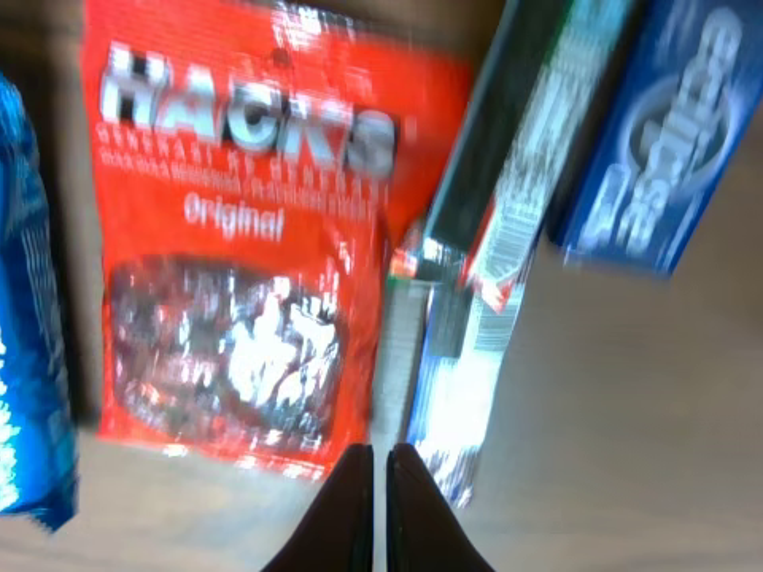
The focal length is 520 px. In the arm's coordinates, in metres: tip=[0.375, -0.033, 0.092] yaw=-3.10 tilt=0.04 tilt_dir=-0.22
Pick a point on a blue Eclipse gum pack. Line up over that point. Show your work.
Blue Eclipse gum pack: at (712, 42)
Going straight down, the gripper lands at: (381, 292)
Error right in the picture: about 0.083 m
Error up in the picture: about 0.073 m
Picture right, in the arm's axes = (cos(yaw), sin(yaw)) = (cos(-3.10), sin(-3.10)) = (-0.999, -0.042)
Picture up, in the arm's axes = (-sin(yaw), cos(yaw)) = (0.042, -0.999)
Move = error right * picture right + error up * picture up = 0.083 * (-0.999, -0.042) + 0.073 * (0.042, -0.999) = (-0.080, -0.076) m
Target = tip + move = (0.375, -0.033) + (-0.080, -0.076) = (0.295, -0.109) m
Length of the move = sqrt((-0.080)^2 + (-0.076)^2) = 0.110 m
Already lined up (within 0.02 m)? 0.110 >= 0.02, so no
